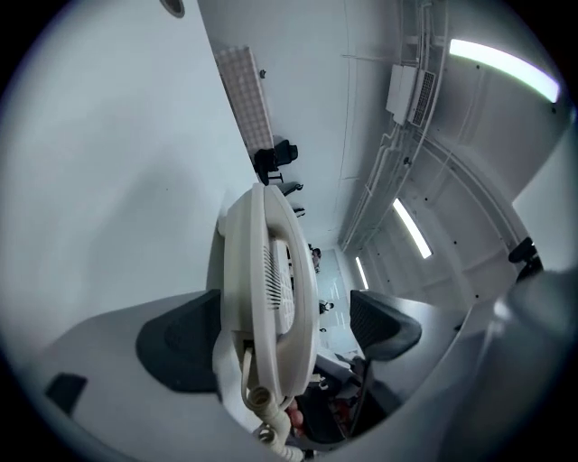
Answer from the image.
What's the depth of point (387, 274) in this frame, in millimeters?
3759 millimeters, roughly.
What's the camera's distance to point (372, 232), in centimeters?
That's 351.8 centimeters.
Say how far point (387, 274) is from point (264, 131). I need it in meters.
5.017 meters or so.
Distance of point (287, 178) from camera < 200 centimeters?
No.
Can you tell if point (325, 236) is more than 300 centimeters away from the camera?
Yes.
